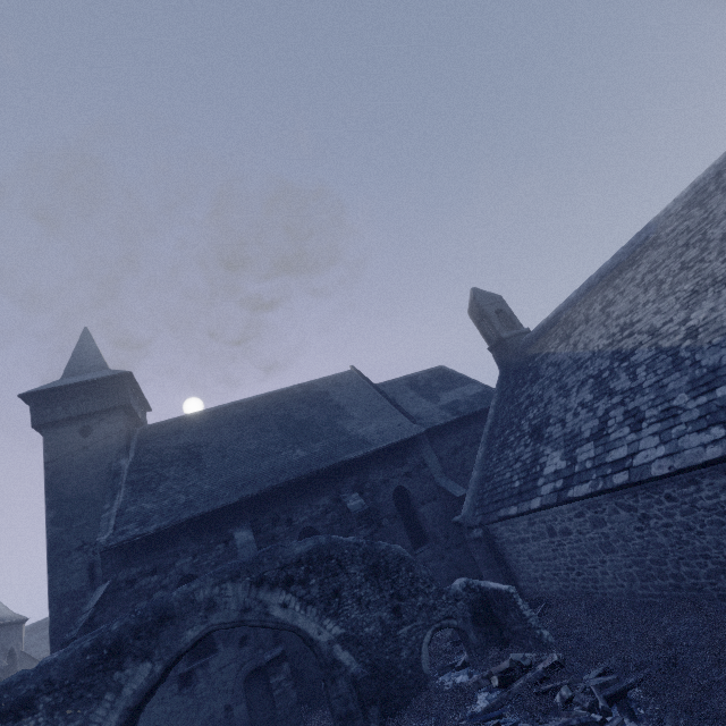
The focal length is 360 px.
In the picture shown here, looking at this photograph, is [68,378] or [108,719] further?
[68,378]

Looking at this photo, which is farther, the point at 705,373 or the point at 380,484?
the point at 380,484

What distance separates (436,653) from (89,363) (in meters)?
20.5

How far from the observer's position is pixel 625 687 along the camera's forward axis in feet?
20.9

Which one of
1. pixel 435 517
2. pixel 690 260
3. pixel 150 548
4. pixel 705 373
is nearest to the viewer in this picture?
pixel 705 373

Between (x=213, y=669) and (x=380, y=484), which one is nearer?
(x=213, y=669)

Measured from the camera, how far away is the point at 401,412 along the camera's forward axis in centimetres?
1897

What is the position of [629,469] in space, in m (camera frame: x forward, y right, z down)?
(8.14, 5.97, 2.38)

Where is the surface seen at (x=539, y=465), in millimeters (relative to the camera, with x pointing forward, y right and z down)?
(11531, 5603, 3261)

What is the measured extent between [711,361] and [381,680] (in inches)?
408

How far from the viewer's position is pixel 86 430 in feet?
54.4

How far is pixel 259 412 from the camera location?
19.6m

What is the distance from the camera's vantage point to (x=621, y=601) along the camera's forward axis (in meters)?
9.05

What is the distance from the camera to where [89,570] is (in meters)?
14.0

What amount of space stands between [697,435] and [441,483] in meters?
10.5

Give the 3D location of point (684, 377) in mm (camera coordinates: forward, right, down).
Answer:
(7902, 7001, 309)

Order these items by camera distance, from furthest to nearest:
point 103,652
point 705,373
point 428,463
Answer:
point 428,463 → point 103,652 → point 705,373

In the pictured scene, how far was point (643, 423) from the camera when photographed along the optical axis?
27.5ft

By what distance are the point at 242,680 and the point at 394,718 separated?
5.82 m

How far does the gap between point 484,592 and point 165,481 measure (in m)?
12.8

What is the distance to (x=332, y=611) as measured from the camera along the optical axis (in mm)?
9352

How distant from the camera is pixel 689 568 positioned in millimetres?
7484

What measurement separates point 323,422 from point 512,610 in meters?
11.5
